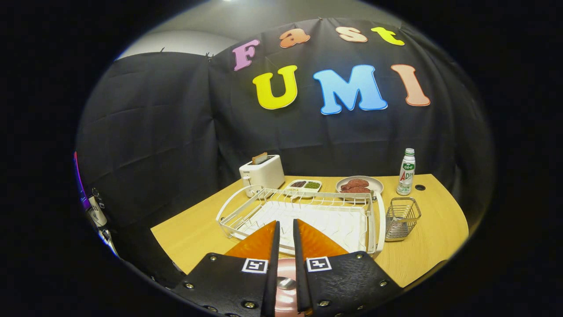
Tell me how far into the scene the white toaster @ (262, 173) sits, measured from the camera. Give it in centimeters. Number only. 57.8
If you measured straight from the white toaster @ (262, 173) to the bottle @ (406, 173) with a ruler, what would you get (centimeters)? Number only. 55.9
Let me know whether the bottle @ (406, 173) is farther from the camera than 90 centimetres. Nope.
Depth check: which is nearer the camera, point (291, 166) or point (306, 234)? point (306, 234)
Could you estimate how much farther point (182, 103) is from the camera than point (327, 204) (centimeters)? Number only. 26.7
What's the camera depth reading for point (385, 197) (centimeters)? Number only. 43.5
